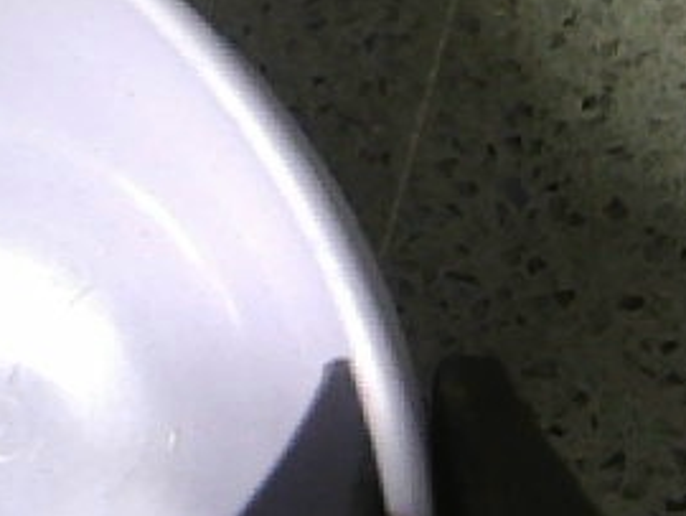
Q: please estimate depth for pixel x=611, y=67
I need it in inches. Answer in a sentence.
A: Pixel x=611, y=67 is at a depth of 5.4 in.
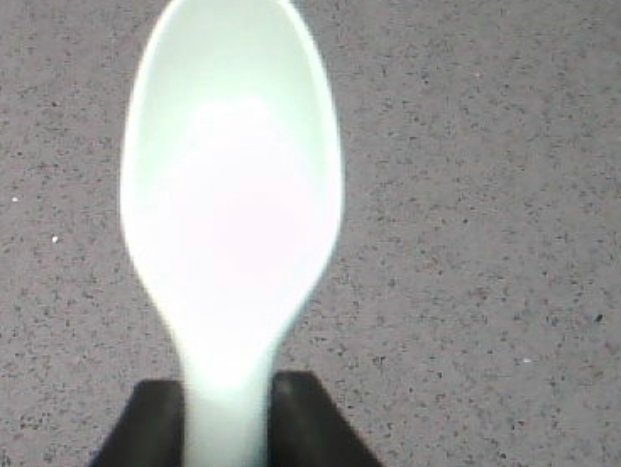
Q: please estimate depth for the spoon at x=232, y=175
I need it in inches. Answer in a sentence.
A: The spoon at x=232, y=175 is at a depth of 5.0 in.
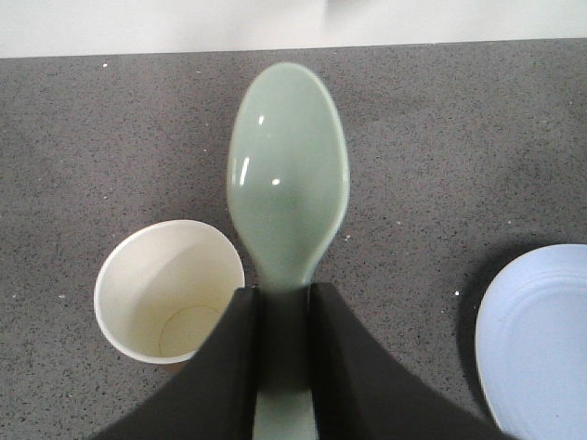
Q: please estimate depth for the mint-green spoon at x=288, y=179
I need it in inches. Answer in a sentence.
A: The mint-green spoon at x=288, y=179 is at a depth of 4.9 in.
